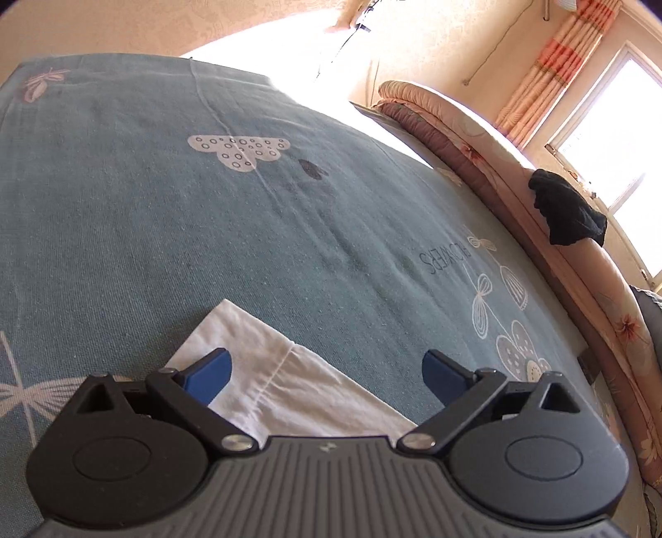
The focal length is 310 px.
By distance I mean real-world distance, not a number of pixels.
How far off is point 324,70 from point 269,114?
105.8cm

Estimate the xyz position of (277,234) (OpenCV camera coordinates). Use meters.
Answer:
(-0.041, -0.037, 0.250)

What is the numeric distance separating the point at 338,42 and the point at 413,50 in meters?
0.525

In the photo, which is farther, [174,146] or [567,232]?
[567,232]

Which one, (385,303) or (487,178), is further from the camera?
(487,178)

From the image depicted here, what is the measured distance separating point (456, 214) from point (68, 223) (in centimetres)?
56.0

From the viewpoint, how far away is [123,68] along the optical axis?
0.301 metres

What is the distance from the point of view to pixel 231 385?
151 mm

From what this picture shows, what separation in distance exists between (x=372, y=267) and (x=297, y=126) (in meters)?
0.263

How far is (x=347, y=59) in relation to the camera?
46.39 inches

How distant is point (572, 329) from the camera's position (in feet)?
1.917

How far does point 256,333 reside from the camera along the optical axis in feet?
0.573

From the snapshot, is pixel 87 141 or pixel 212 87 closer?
pixel 87 141

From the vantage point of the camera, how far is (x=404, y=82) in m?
0.827

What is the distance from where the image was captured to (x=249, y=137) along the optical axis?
0.330 meters

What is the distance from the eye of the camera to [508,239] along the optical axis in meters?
0.657

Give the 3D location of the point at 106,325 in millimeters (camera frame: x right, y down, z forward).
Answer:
(-120, 25, 136)

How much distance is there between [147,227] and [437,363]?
199 mm

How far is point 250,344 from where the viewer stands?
0.560 ft

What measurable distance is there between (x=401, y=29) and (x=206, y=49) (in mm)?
975

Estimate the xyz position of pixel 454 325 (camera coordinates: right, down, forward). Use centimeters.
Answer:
(12.8, 4.7, 29.2)

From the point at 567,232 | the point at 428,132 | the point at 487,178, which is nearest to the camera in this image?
the point at 567,232

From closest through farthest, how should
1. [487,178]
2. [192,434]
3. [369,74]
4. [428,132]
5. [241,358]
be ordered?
[192,434]
[241,358]
[487,178]
[428,132]
[369,74]
